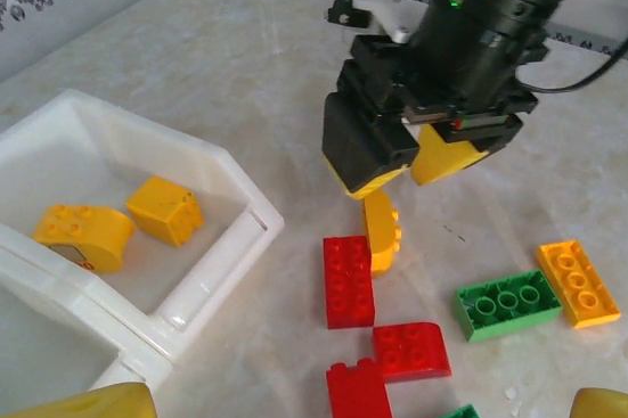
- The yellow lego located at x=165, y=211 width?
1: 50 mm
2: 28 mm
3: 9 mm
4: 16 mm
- 1
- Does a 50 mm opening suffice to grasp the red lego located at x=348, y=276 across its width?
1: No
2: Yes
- 2
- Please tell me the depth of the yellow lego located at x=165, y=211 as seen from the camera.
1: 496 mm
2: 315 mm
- 2
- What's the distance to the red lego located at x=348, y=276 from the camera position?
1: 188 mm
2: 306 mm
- 2
